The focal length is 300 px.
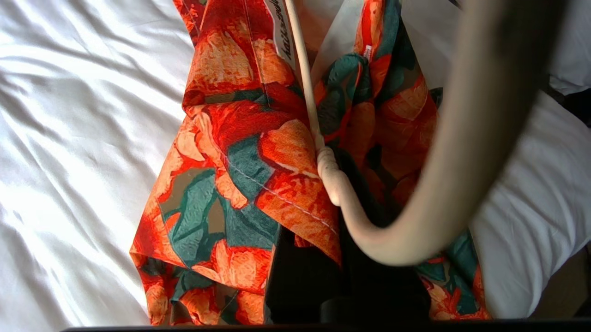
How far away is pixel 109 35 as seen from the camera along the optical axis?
34.9 centimetres

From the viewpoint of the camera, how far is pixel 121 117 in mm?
322

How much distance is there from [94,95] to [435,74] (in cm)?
40.7

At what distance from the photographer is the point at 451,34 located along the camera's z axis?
41.6 centimetres

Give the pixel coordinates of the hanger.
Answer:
(307, 97)

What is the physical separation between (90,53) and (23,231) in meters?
0.202

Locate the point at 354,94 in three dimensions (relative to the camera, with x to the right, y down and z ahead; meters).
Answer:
(0.034, -0.044, 0.173)

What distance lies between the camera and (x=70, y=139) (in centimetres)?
30.6

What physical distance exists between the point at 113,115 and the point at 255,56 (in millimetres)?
256

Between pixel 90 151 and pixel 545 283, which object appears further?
pixel 545 283

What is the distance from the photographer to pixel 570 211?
0.358 meters

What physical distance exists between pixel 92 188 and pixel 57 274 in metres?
0.082

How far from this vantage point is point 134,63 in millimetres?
343

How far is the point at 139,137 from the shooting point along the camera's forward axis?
1.039 ft

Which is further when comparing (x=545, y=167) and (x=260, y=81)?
(x=545, y=167)

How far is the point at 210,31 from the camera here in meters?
0.140

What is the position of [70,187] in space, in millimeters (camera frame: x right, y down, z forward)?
(-223, 17, 293)

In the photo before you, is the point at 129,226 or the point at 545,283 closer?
the point at 129,226
